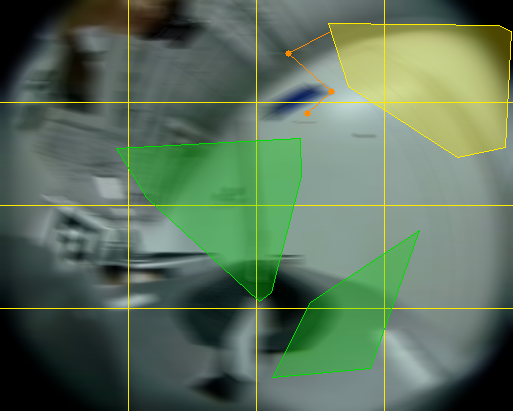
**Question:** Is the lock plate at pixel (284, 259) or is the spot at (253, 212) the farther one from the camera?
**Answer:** spot at (253, 212)

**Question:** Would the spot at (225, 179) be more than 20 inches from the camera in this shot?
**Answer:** Yep

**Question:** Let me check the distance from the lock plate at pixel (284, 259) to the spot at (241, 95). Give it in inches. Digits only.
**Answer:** 52.1

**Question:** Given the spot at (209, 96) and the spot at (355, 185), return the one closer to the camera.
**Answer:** spot at (355, 185)

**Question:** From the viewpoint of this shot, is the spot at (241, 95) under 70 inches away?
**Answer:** Yep

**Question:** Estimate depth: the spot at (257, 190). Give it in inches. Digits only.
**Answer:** 18.7

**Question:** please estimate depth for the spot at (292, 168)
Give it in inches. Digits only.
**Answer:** 15.6

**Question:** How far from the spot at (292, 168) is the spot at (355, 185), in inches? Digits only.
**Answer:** 7.9

